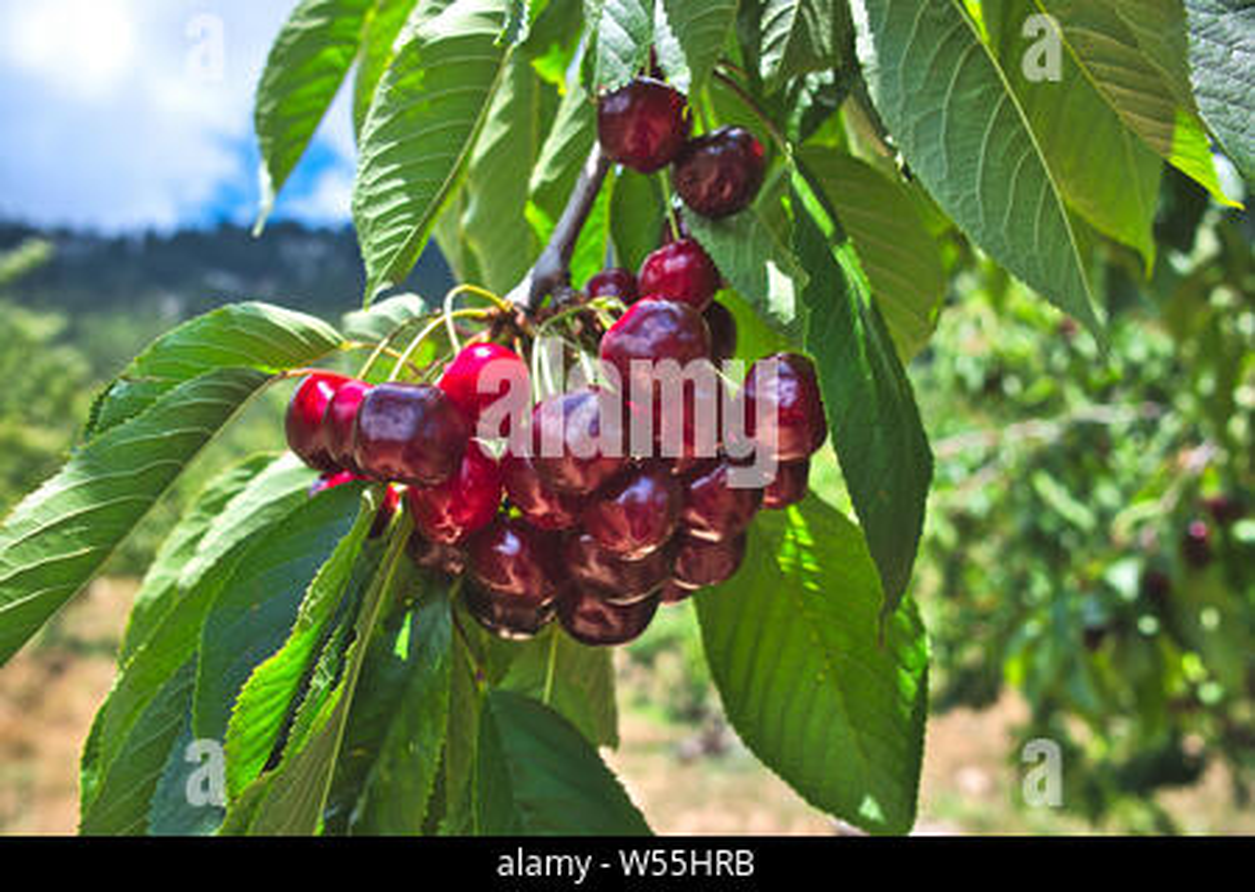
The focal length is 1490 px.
[INFO] the green leaf seen at (868,411) camera depth: 340 mm
[INFO] distance from camera to the cluster of cherries seen at (561,458): 345 mm
[INFO] viewer distance to the point at (525,486): 359 mm
[INFO] nearer the camera, the cherry seen at (408,436) or the point at (308,40): The cherry seen at (408,436)
[INFO] lens-to-point at (776,444) distance: 362 mm
[INFO] Euclidean the green leaf seen at (868,411)–the cherry seen at (408,436): 108 mm
[INFO] the point at (500,581) camera distance: 366 mm
